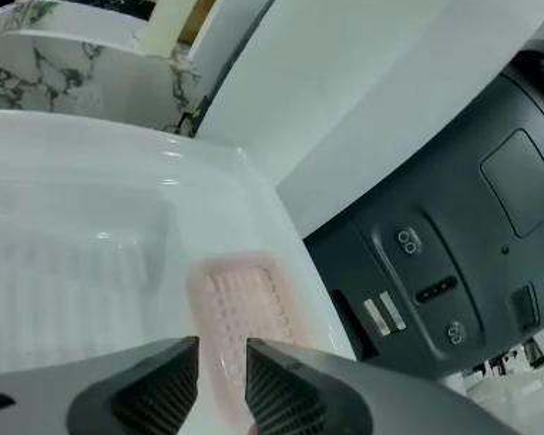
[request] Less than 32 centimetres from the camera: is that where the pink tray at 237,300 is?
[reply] Yes
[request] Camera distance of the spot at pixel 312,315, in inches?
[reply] 7.0 inches
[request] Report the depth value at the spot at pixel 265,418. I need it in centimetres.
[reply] 7.9 centimetres
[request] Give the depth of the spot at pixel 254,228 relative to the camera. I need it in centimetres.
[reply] 20.5 centimetres
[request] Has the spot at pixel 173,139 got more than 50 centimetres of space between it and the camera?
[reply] No
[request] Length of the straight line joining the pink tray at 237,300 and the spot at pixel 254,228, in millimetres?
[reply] 72 millimetres
